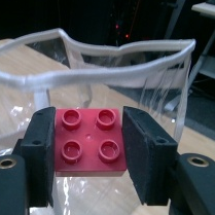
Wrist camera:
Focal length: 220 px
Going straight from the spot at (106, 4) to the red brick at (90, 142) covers 157.5 cm.
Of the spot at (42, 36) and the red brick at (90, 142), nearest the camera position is the red brick at (90, 142).
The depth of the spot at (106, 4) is 151.0 cm.
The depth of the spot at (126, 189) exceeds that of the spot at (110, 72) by 16.7 cm.
